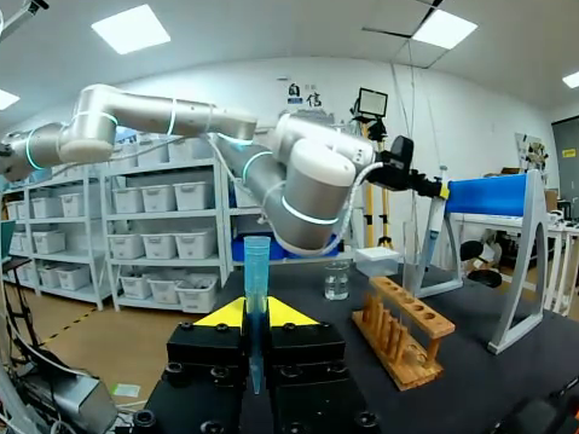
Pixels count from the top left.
Hey, which is nearer the camera, the spot at [295, 36] or the rack at [404, 330]? Reply in plain English.
=> The rack at [404, 330] sits closer.
What distance is the spot at [121, 268] from the camera at? Reply in plain English.
=> It's about 7.3 ft away.
I want to know how far the spot at [401, 328] is from the camera. Reply in plain English.
=> Roughly 1.0 ft.
